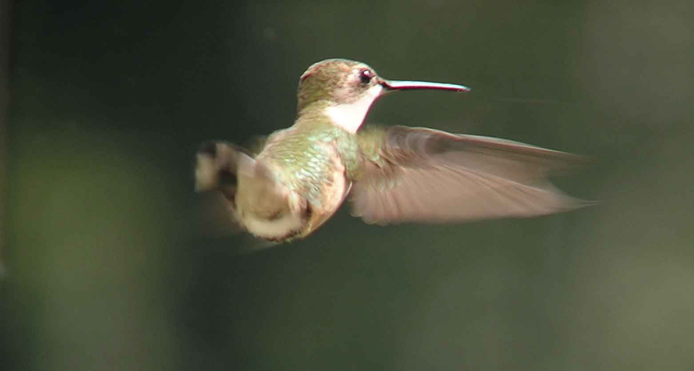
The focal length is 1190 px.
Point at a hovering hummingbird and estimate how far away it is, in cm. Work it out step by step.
Location: (375, 164)
Edges: (197, 159), (581, 161)
Apparent size = sqrt((581 - 197)**2 + (161 - 159)**2) = 384 px
Physical size ~ 8.0 cm
Distance from the camera = focal length * physical size / apparent size = 1190 * 8.0 / 384 = 24.8 cm
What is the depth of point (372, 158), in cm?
25.2
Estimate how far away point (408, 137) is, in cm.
24.6
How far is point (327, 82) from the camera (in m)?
0.262
